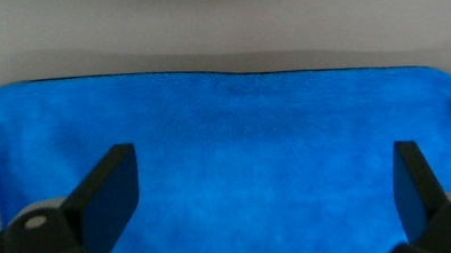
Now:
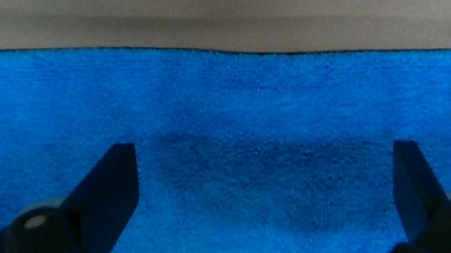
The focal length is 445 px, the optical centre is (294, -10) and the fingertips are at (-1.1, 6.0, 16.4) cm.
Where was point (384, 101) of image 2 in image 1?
[316, 99]
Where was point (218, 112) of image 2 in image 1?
[222, 108]
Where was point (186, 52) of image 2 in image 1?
[202, 73]
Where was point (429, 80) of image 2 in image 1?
[342, 87]
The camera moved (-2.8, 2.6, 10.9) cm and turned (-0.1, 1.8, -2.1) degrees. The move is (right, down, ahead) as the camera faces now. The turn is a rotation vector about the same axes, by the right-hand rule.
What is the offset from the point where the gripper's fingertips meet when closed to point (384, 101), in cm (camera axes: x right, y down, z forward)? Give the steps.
Match in image 1: (316, 99)
Lens distortion: small
Without the rotation = (316, 99) rotated by (0.1, -1.8, 2.1) degrees = (298, 99)
Disparity in x = 298 - 384 = -86 px
Pixels from centre = 298 - 294 = 4 px
Depth = (focal length * move right - pixels from centre * move ahead) / disparity = (445 * (-2.8) - 4 * 10.9) / (-86) = (-1246 - 43.6) / (-86) = -1289.6 / (-86) = 15.0 cm
Right of the camera = (x - centre x) * depth / focal length = (384 - 294) * 15.0 / 445 = 3.0 cm
Down from the camera = (y - centre y) * depth / focal length = (101 - (-10)) * 15.0 / 445 = 3.7 cm
Offset = (right, down, depth) - fingertips = (3.0, 3.7, 15.0) - (-1.1, 6.0, 16.4) = (4.1, -2.3, -1.4) cm
Between the fingers? no
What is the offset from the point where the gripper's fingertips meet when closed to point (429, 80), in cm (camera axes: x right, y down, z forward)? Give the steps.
Match in image 1: (342, 87)
Lens distortion: small
Without the rotation = (342, 87) rotated by (0.1, -1.8, 2.1) degrees = (324, 87)
Disparity in x = 324 - 429 = -105 px
Pixels from centre = 324 - 294 = 30 px
Depth = (focal length * move right - pixels from centre * move ahead) / disparity = (445 * (-2.8) - 30 * 10.9) / (-105) = (-1246 - 327) / (-105) = -1573 / (-105) = 15.0 cm
Right of the camera = (x - centre x) * depth / focal length = (429 - 294) * 15.0 / 445 = 4.6 cm
Down from the camera = (y - centre y) * depth / focal length = (80 - (-10)) * 15.0 / 445 = 3.0 cm
Offset = (right, down, depth) - fingertips = (4.6, 3.0, 15.0) - (-1.1, 6.0, 16.4) = (5.7, -3.0, -1.4) cm
Between the fingers? no
